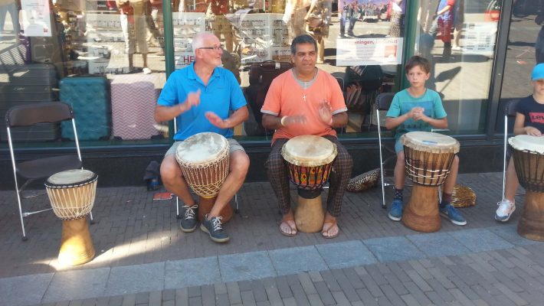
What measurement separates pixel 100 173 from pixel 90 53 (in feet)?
4.08

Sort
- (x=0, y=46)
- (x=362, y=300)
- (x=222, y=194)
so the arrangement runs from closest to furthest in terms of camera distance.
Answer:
(x=362, y=300)
(x=222, y=194)
(x=0, y=46)

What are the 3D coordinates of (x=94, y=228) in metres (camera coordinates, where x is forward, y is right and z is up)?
(4.06, -1.50, -0.64)

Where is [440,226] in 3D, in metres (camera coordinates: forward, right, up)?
(4.03, 1.41, -0.61)

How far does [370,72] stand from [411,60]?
3.64 ft

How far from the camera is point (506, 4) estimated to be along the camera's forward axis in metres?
5.10

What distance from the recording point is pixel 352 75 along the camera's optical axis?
17.6ft

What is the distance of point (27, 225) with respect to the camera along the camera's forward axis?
4.11m

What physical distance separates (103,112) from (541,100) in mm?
4185

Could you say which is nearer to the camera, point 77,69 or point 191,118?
point 191,118

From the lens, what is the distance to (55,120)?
13.8 ft

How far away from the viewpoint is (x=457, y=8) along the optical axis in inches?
208

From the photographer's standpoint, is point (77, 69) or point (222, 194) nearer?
point (222, 194)

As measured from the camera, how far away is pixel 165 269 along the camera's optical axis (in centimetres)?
337

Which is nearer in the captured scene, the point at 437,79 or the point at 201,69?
the point at 201,69

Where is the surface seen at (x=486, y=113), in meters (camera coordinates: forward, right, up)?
(5.48, 2.43, 0.45)

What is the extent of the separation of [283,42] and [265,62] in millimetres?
296

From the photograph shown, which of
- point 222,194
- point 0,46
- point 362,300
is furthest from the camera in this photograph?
point 0,46

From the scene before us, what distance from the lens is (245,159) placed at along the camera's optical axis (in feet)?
12.8

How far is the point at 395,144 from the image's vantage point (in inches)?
176

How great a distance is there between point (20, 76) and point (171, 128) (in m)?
1.58

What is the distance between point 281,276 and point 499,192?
9.31 feet

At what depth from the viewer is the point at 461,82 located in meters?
5.51
